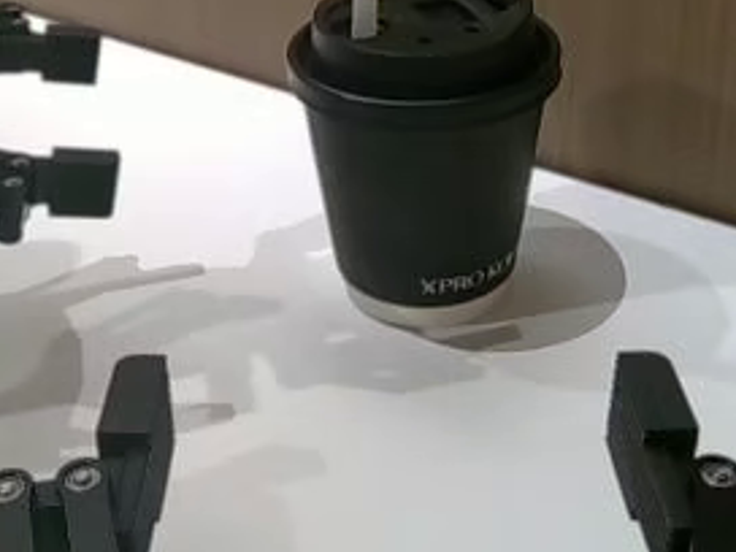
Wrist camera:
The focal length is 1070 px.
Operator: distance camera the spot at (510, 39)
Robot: About 32.0cm from the camera.
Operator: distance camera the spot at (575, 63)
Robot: About 43.6cm from the camera.
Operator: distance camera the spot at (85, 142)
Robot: About 50.3cm from the camera.
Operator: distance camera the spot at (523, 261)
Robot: About 41.3cm from the camera.
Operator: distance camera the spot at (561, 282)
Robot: About 40.2cm from the camera.
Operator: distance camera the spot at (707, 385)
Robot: About 35.7cm from the camera.
